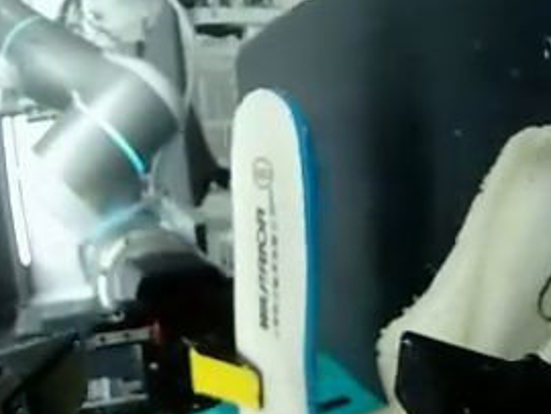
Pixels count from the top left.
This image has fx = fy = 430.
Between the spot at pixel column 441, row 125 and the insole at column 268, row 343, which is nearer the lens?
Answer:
That would be the insole at column 268, row 343.
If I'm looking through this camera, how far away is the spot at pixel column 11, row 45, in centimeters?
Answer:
Its depth is about 41.6 centimeters.
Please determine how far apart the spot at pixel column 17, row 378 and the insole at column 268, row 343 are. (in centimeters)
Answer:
Straight line: 11.7 centimeters.
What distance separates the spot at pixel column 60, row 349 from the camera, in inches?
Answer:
Maybe 3.4 inches.
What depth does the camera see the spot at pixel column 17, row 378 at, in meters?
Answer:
The depth is 0.068 meters.
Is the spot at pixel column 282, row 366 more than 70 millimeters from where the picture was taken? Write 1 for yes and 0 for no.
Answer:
1
